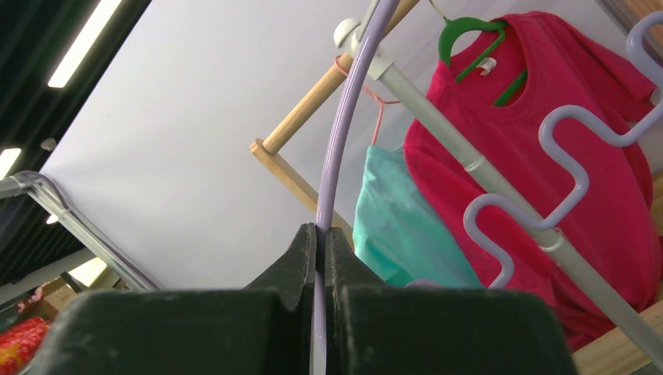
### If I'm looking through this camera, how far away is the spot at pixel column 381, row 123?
62.8 cm

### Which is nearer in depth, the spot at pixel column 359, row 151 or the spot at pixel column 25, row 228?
the spot at pixel column 359, row 151

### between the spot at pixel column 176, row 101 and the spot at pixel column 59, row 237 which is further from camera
the spot at pixel column 59, row 237

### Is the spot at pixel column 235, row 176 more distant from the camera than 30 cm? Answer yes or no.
yes

